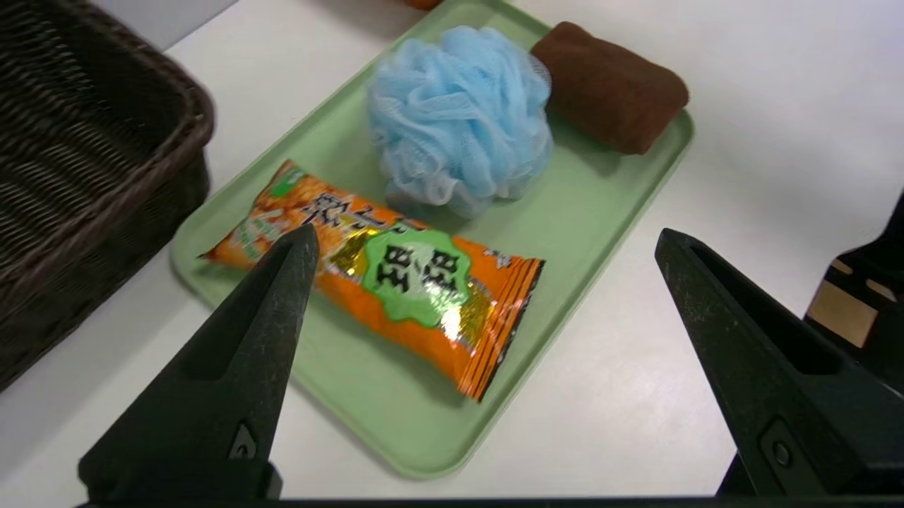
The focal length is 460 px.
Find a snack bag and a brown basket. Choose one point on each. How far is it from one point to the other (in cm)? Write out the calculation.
Snack bag: at (434, 290), depth ≈ 29.0 cm
Brown basket: at (104, 110), depth ≈ 37.3 cm
Difference across the image ≈ 31.1 cm
Depth difference = 37.3 - 29.0 = 8.3 cm
Straight-line distance = sqrt(difference across the image^2 + depth difference^2) = sqrt(31.1^2 + 8.3^2) = 32.2 cm
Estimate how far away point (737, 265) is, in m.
0.358
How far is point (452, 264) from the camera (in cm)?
30.2
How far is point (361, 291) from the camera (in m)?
0.294
